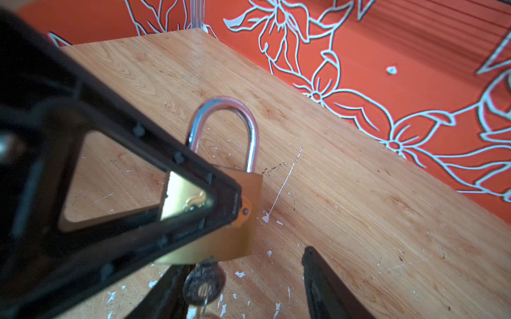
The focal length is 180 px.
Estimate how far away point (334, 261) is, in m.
0.247
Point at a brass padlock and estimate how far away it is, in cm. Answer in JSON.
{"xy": [237, 221], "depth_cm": 8.5}
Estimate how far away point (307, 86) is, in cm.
53.3
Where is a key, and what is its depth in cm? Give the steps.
Pixel: (204, 284)
Opposite edges: (191, 271), (217, 297)
Size in pixels = sqrt((217 - 191)^2 + (297 - 271)^2) = 37 px
Real size: about 1.8 cm
Distance = focal length * real size / size in pixels = 180 * 1.8 / 37 = 8.8 cm
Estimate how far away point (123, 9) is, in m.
0.493
